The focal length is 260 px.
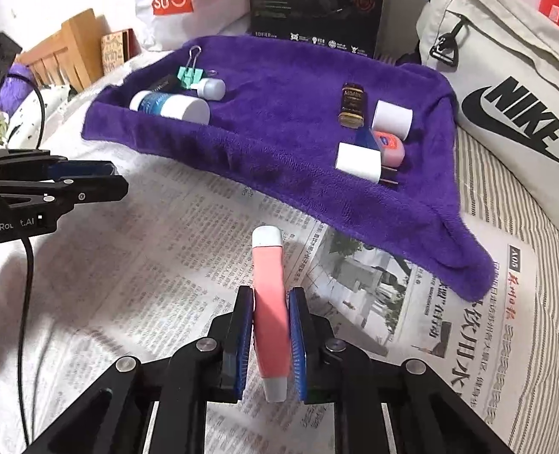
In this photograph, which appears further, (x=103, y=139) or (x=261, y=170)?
(x=103, y=139)

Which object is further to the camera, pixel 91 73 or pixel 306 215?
pixel 91 73

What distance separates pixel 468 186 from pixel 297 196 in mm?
163

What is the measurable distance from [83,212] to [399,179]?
25.2 cm

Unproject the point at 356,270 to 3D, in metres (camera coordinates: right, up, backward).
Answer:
(0.045, -0.026, -0.149)

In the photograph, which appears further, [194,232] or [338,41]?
[338,41]

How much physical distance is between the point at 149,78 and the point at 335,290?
11.95 inches

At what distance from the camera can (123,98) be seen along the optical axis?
9.01 inches

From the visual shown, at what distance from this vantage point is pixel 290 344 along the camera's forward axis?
10.6 centimetres

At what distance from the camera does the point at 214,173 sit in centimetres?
19.1

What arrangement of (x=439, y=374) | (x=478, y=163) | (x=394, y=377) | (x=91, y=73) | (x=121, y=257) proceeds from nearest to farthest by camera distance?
(x=394, y=377), (x=439, y=374), (x=121, y=257), (x=478, y=163), (x=91, y=73)

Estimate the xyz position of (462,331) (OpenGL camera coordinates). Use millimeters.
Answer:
(112, -63, -122)

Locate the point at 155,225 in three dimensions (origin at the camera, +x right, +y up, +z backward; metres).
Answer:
(-0.085, 0.001, -0.166)

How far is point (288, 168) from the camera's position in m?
0.15

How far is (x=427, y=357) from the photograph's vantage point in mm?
117

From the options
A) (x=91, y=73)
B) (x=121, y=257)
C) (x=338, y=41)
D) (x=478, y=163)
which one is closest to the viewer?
(x=121, y=257)

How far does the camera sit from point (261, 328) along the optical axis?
0.11 meters

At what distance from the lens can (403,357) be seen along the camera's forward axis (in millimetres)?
118

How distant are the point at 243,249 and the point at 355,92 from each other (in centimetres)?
19.8

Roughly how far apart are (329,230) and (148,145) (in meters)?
0.16

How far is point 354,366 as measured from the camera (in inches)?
2.67

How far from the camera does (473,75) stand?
18.3 centimetres

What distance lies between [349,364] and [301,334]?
0.02 metres
